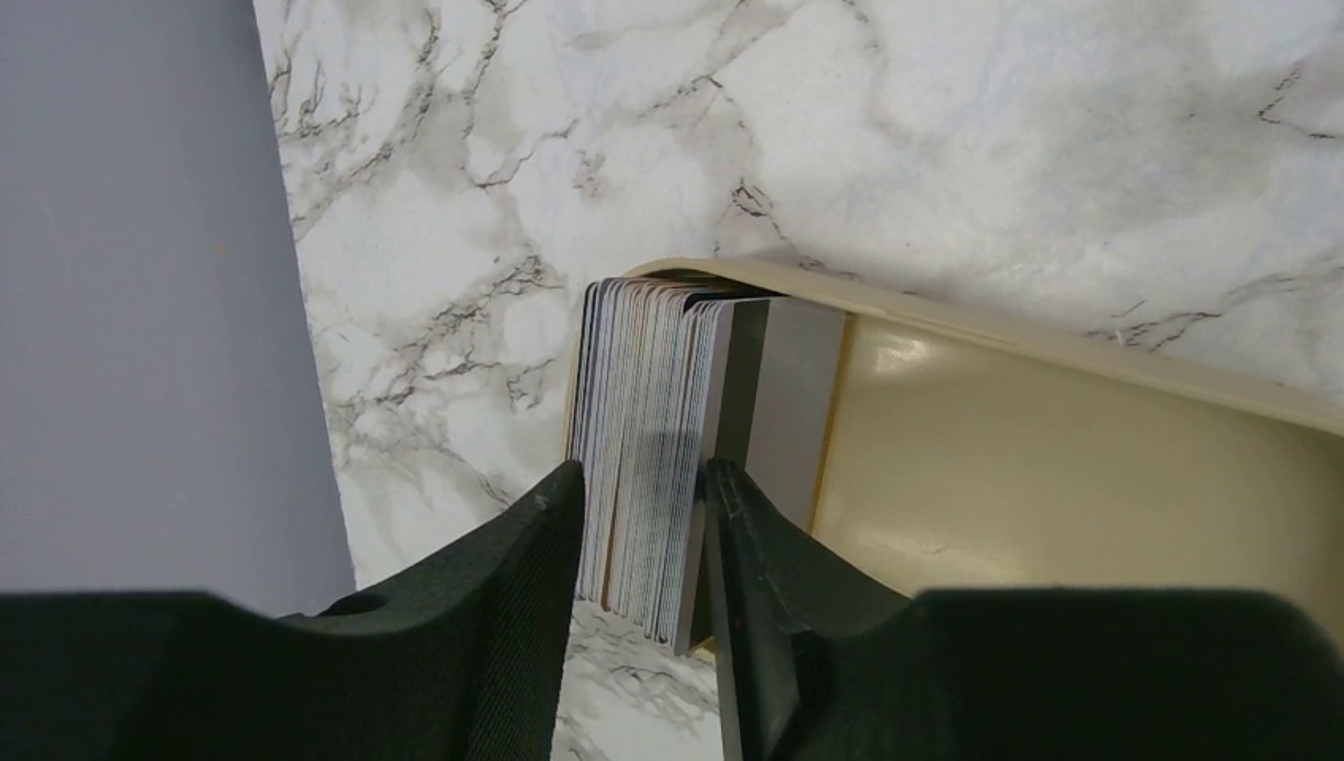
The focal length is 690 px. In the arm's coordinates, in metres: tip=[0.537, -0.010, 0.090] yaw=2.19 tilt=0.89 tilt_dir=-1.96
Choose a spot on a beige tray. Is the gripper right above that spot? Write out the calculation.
Beige tray: pixel (1048, 458)
Going straight down, the gripper lands at: (665, 466)
Error right in the image ≈ 0.072 m
Error up in the image ≈ -0.001 m
Image right, in the arm's axes = (cos(yaw), sin(yaw)) = (cos(2.19), sin(2.19)) = (-0.580, 0.814)
Image up, in the arm's axes = (-sin(yaw), cos(yaw)) = (-0.814, -0.580)
Move = error right × image right + error up × image up = 0.072 × (-0.580, 0.814) + (-0.001) × (-0.814, -0.580) = (-0.041, 0.059) m
New position = tip + move = (0.537, -0.010) + (-0.041, 0.059) = (0.496, 0.049) m
Length of the move = √((-0.041)² + 0.059²) = 0.072 m
Lined up (within 0.02 m)? 0.072 ≥ 0.02, so no
